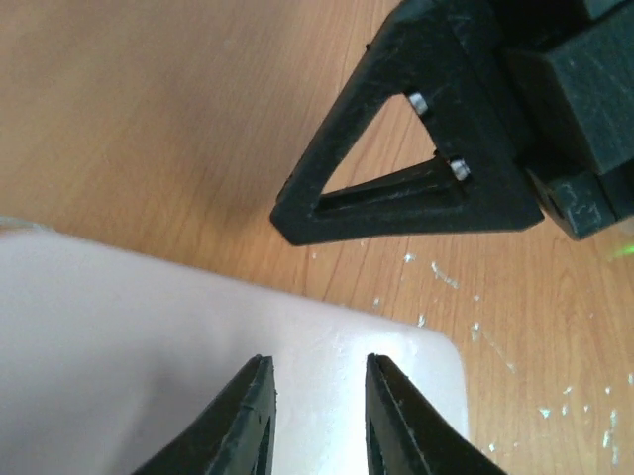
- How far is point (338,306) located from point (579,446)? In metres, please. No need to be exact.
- about 0.16 metres
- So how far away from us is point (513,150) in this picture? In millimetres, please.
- about 93 millimetres
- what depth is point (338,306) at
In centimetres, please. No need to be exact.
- about 17 centimetres
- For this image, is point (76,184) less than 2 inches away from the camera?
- nope
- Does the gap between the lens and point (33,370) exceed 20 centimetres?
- nope
